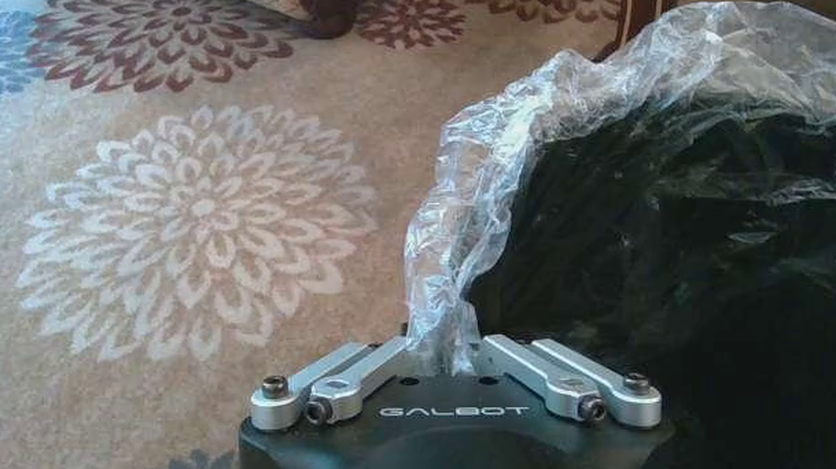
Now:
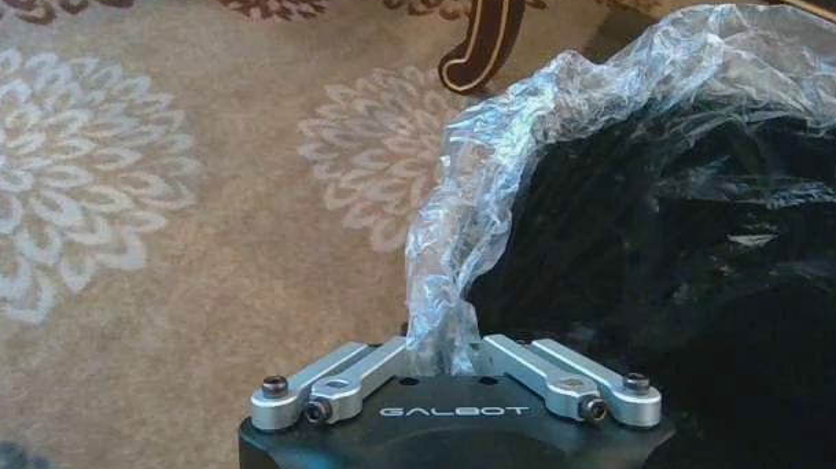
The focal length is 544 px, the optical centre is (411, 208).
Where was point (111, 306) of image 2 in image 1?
[321, 328]
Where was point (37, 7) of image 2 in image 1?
[218, 68]
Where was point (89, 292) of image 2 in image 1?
[300, 316]
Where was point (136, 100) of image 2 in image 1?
[310, 139]
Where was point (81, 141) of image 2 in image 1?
[271, 181]
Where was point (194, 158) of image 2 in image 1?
[368, 186]
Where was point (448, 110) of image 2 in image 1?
hidden
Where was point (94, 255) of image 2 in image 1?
[298, 282]
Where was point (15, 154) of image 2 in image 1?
[221, 198]
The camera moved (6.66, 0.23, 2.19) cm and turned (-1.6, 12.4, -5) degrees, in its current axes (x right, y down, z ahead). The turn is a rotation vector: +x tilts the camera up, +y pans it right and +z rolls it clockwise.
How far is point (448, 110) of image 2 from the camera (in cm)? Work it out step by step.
In image 1: hidden, so can't triangulate
Depth by eye ≈ 86.6 cm
